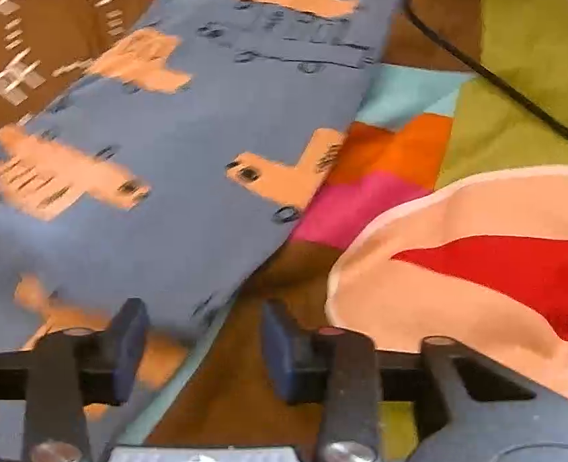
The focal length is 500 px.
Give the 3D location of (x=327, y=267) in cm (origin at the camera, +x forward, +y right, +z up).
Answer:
(19.4, 1.7, -1.4)

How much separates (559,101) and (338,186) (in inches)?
4.93

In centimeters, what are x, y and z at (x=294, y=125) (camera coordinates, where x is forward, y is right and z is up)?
(22.8, 0.5, 4.9)

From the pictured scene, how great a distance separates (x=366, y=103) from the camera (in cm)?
24.1

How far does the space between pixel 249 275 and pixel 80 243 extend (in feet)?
0.248

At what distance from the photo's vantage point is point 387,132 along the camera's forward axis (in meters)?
0.233

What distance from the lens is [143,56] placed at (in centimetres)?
26.9

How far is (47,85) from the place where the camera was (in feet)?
0.870

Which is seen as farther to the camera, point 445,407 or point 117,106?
point 117,106

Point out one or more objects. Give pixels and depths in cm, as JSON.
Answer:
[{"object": "bed", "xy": [454, 6], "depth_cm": 25.6}, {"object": "blue pants", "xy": [131, 154], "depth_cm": 22.7}]

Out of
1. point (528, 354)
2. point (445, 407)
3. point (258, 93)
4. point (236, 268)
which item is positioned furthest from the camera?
point (258, 93)

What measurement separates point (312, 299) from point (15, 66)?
0.737 ft

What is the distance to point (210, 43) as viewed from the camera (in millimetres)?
266

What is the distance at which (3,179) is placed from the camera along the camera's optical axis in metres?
0.215

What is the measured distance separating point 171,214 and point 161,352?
6.2 centimetres

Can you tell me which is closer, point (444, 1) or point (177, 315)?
point (177, 315)

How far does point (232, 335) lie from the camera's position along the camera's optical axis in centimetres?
18.6

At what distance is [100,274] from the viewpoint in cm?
19.3
